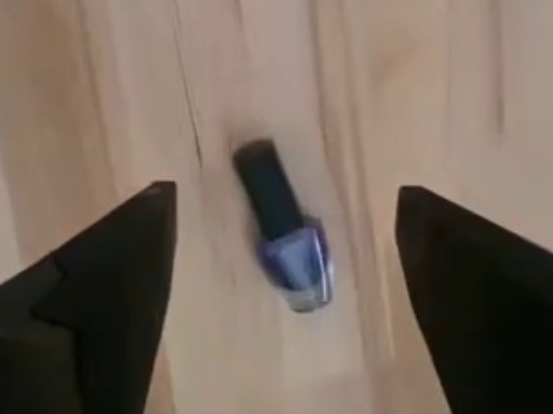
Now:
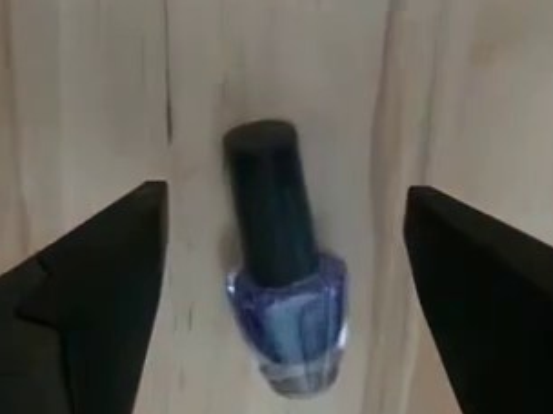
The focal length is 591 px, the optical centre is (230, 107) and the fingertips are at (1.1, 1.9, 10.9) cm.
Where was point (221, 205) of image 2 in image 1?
[238, 198]
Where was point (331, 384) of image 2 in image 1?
[332, 303]
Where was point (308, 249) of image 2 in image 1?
[296, 215]
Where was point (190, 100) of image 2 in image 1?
[208, 136]
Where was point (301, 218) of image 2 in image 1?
[286, 194]
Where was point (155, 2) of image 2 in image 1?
[179, 82]
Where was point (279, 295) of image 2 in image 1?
[284, 242]
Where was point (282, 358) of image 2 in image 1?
[295, 286]
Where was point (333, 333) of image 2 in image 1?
[323, 264]
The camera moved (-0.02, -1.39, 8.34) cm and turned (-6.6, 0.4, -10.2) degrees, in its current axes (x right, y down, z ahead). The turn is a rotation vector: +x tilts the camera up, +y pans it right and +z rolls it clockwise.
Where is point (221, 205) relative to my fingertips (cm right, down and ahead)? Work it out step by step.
Same point in image 1: (238, 198)
Lens distortion: small
Corrected for the turn = (238, 198) rotated by (6.6, -0.4, 10.2) degrees = (224, 129)
Shift in y = 129 - 205 = -76 px
Pixels from centre = 129 - 107 = 22 px
Depth = (focal length * move down - pixels from centre * move ahead) / shift = (591 * (-1.39) - 22 * 8.34) / (-76) = (-821.49 - 183.48) / (-76) = -1004.97 / (-76) = 13.2 cm
Right of the camera = (x - centre x) * depth / focal length = (221 - 230) * 13.2 / 591 = -0.2 cm
Down from the camera = (y - centre y) * depth / focal length = (205 - 107) * 13.2 / 591 = 2.2 cm
From the fingertips = (right, down, depth) - fingertips = (-0.2, 2.2, 13.2) - (1.1, 1.9, 10.9) = (-1.3, 0.3, 2.3) cm
Between the fingers? no
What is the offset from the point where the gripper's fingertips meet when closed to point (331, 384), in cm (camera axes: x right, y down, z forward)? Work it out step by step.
Same point in image 1: (332, 303)
Lens distortion: small
Corrected for the turn = (332, 303) rotated by (6.6, -0.4, 10.2) degrees = (295, 244)
Shift in y = 244 - 384 = -140 px
Pixels from centre = 244 - 107 = 137 px
Depth = (focal length * move down - pixels from centre * move ahead) / shift = (591 * (-1.39) - 137 * 8.34) / (-140) = (-821.49 - 1142.58) / (-140) = -1964.07 / (-140) = 14.0 cm
Right of the camera = (x - centre x) * depth / focal length = (331 - 230) * 14.0 / 591 = 2.4 cm
Down from the camera = (y - centre y) * depth / focal length = (384 - 107) * 14.0 / 591 = 6.6 cm
From the fingertips = (right, down, depth) - fingertips = (2.4, 6.6, 14.0) - (1.1, 1.9, 10.9) = (1.3, 4.7, 3.1) cm
Between the fingers? no
